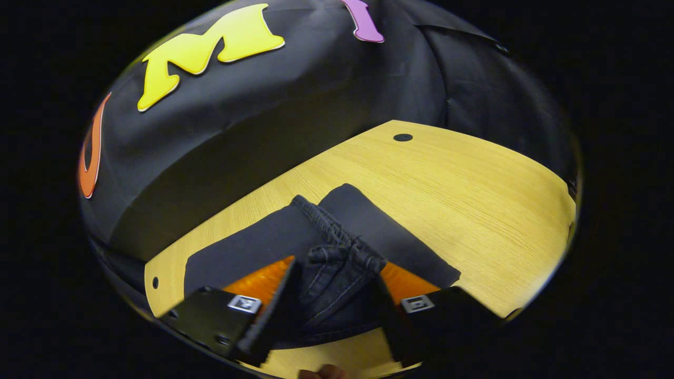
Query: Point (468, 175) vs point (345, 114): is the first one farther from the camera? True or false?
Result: False.
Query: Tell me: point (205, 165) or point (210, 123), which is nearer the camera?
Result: Point (210, 123).
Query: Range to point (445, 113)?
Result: 21.1 inches.
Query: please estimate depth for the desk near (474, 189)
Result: 7.8 inches.
